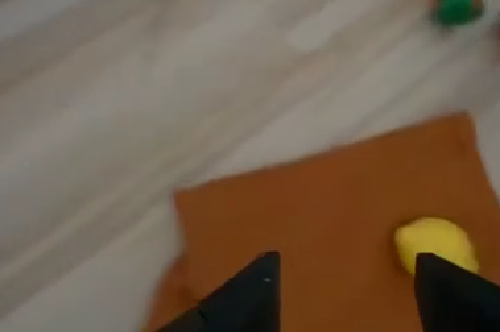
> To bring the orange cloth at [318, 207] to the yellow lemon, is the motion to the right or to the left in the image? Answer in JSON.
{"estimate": "right"}
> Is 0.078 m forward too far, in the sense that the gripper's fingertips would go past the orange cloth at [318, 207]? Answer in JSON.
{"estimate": false}
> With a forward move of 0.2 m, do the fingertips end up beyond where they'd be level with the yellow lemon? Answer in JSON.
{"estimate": true}
